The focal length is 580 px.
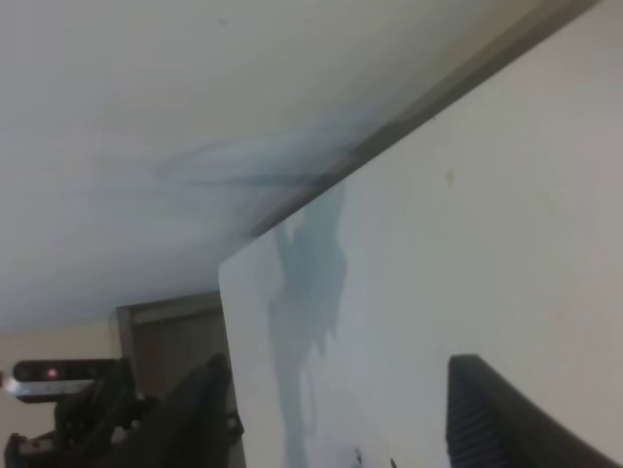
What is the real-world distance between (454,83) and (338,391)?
27.8cm

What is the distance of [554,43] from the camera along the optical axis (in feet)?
0.815

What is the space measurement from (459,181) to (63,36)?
20.6cm

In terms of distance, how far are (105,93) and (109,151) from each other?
0.284 ft

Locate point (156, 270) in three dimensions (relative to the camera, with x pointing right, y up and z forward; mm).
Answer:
(-202, -43, 776)

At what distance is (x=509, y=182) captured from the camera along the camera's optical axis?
0.282m

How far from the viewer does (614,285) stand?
23.0cm

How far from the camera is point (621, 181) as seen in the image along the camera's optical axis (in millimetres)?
223

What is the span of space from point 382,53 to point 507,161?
8.7 cm

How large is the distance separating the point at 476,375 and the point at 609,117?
16.4 centimetres

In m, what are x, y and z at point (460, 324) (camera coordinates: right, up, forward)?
(0.085, -0.048, 0.330)

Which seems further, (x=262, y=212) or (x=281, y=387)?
(x=281, y=387)

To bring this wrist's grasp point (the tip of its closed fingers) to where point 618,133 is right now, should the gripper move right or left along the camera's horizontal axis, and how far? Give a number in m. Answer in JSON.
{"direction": "right", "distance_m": 0.111}

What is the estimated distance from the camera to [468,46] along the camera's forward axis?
0.308 meters

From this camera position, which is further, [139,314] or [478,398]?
[139,314]

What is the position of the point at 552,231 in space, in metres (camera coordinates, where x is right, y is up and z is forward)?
(0.106, 0.003, 0.258)

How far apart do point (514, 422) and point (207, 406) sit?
0.160ft

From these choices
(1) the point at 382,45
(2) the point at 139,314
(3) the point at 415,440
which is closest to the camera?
(1) the point at 382,45

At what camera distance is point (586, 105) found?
0.774 ft

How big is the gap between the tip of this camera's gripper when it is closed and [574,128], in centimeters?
17.7

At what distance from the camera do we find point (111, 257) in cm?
66.6

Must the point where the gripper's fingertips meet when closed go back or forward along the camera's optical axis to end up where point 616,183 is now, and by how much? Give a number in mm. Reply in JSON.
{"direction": "forward", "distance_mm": 106}

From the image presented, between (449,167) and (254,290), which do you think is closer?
(449,167)

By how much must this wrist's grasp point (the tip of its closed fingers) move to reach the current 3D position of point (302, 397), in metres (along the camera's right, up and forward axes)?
(-0.012, -0.132, 0.482)

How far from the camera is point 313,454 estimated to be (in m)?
0.582

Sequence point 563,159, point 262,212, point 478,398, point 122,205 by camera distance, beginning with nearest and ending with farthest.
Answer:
point 478,398
point 563,159
point 122,205
point 262,212

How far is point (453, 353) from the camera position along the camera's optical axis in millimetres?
339
